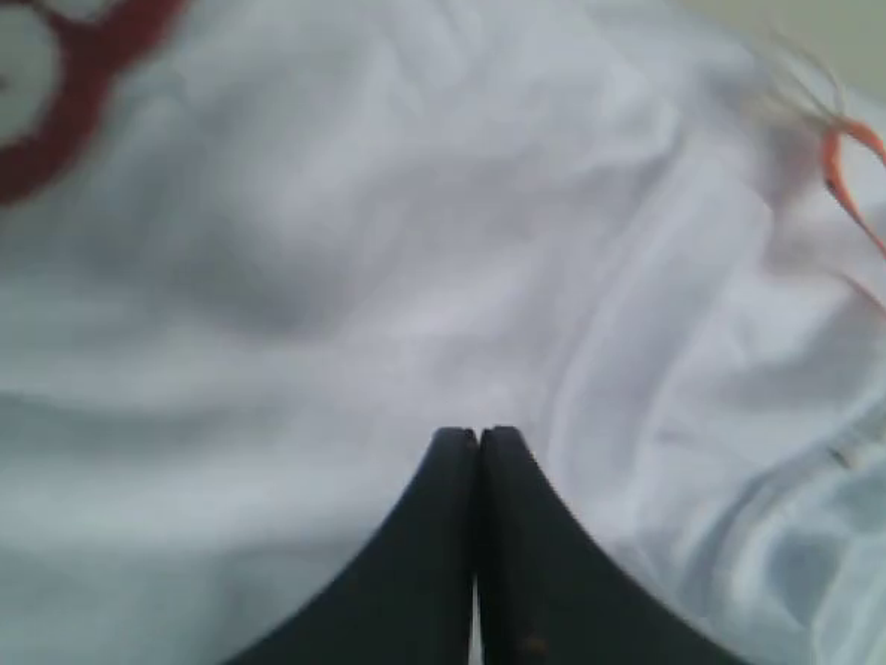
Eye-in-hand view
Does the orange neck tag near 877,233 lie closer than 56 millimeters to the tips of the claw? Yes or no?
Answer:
no
